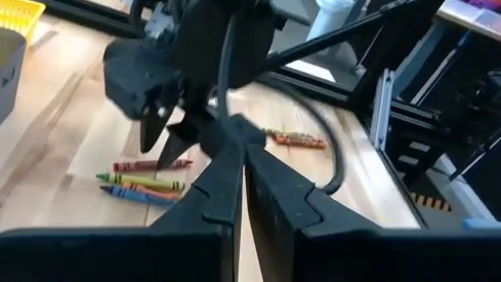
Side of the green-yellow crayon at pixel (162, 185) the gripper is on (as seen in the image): right
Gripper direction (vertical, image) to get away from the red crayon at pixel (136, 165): up.
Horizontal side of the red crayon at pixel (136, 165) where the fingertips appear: right
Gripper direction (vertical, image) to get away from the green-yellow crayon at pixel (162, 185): up.
